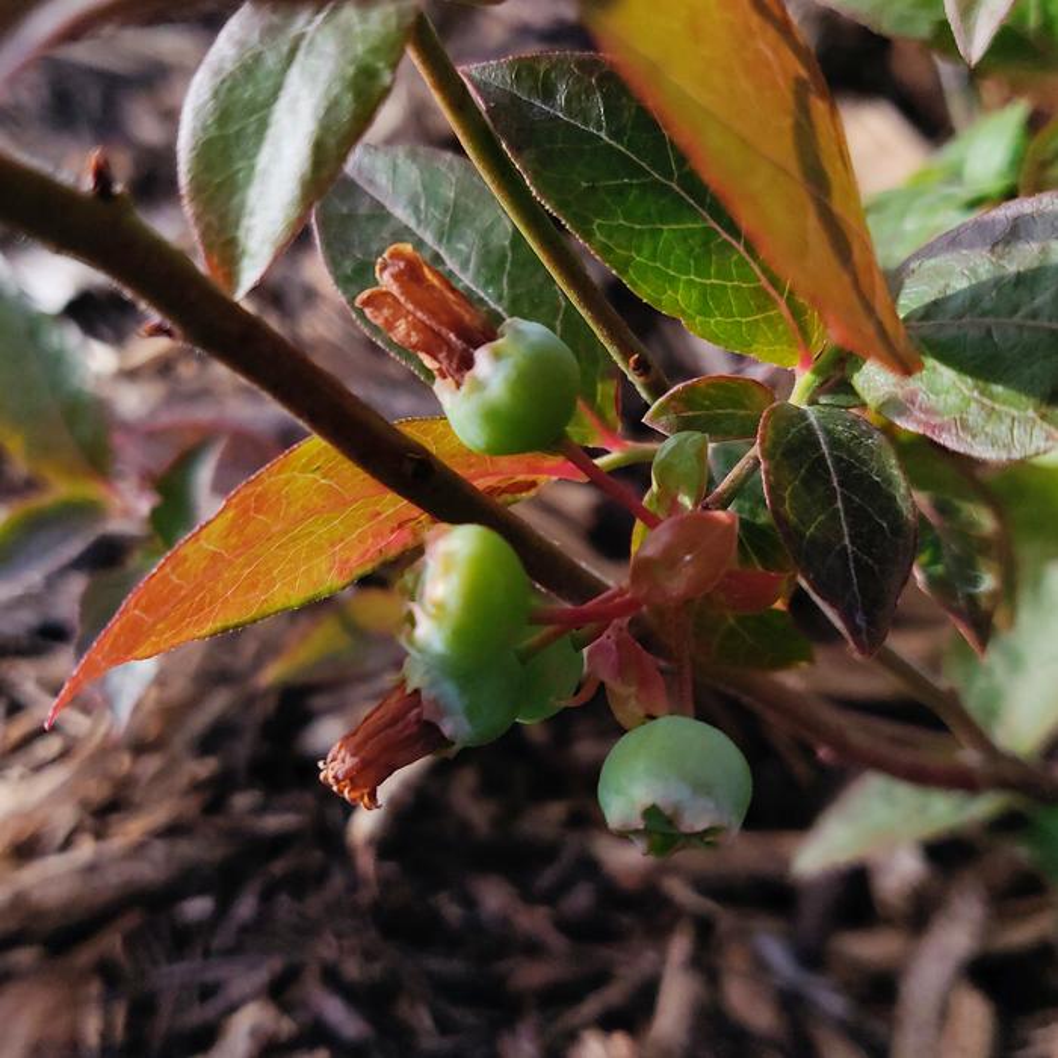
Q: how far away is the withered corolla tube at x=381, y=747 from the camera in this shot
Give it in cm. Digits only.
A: 10.2
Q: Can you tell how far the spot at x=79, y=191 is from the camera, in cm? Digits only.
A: 9.1
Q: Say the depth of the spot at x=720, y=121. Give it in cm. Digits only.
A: 8.9
